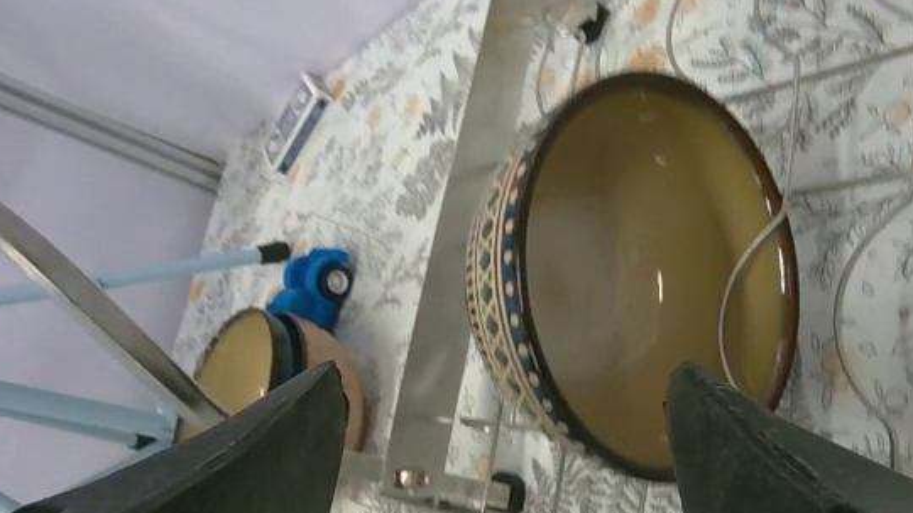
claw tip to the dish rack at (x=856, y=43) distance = 22.4 cm
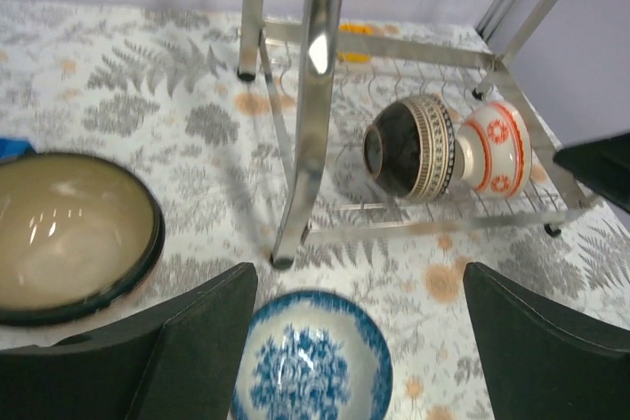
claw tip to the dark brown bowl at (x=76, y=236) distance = 26.8 cm
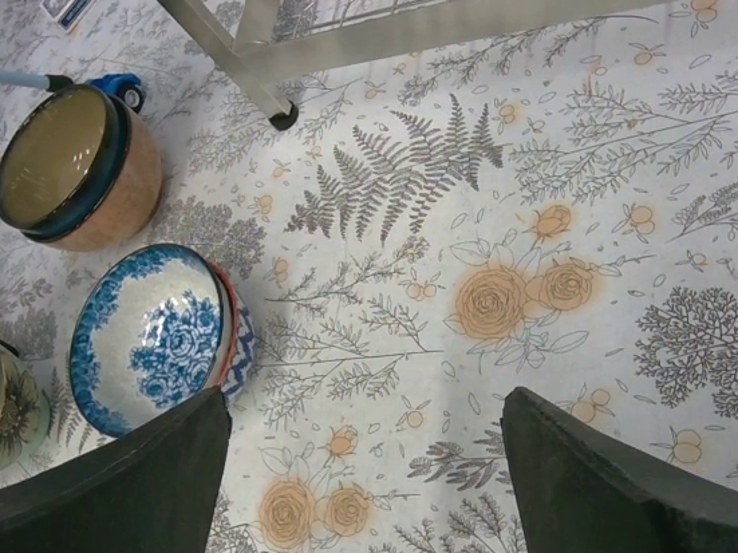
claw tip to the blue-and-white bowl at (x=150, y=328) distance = 28.3 cm
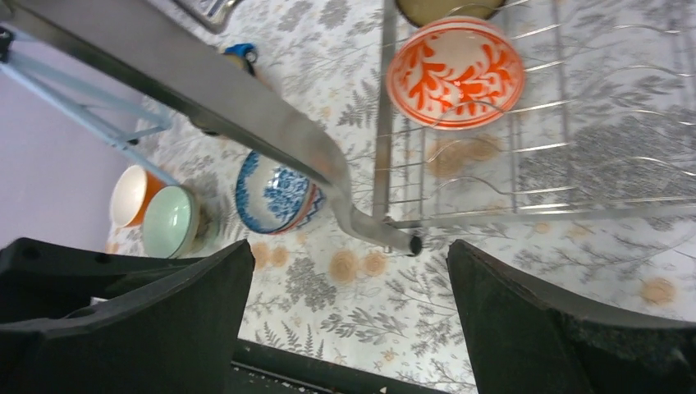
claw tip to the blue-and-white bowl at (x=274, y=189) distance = 34.1 cm
